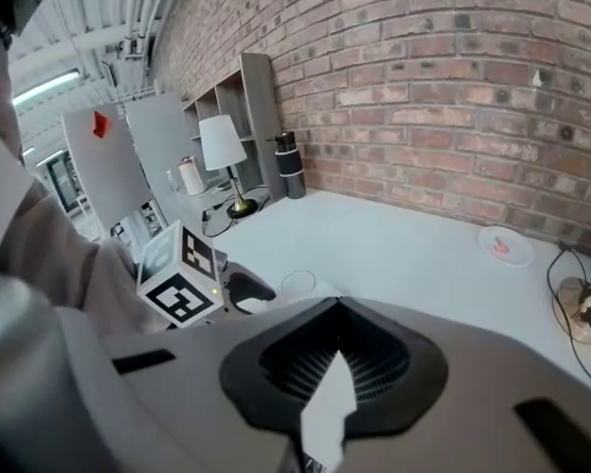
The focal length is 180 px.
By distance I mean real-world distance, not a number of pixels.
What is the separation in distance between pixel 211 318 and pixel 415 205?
56.9cm

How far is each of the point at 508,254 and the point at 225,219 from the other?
917 millimetres

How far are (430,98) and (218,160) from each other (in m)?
0.677

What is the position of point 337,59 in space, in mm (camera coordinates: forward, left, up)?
(394, -97, 518)

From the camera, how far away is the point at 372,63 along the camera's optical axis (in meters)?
0.335

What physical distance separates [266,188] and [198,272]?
32.01 inches

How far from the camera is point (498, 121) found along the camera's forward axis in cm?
20.5

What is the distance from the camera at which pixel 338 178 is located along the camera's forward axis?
656 millimetres

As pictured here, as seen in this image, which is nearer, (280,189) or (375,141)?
(375,141)

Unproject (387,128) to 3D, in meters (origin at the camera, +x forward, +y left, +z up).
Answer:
(0.418, -0.248, 0.300)

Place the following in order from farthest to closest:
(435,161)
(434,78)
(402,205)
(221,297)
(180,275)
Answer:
(402,205), (435,161), (434,78), (221,297), (180,275)

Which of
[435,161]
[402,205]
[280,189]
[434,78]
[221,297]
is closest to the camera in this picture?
[221,297]

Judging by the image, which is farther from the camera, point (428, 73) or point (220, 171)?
point (220, 171)

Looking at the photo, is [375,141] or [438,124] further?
[375,141]

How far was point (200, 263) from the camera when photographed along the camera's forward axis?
193 mm

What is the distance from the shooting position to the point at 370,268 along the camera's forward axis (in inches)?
15.18

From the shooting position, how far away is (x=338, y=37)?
34.6 cm

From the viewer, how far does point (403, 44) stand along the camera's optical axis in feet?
0.833

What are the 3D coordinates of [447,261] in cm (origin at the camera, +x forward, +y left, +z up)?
(32.6, -32.8, -6.6)

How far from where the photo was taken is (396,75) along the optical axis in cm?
31.6

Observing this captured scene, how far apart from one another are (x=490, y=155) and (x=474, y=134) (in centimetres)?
6.6

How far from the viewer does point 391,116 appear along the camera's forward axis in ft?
1.281

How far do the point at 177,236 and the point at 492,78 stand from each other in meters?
0.613
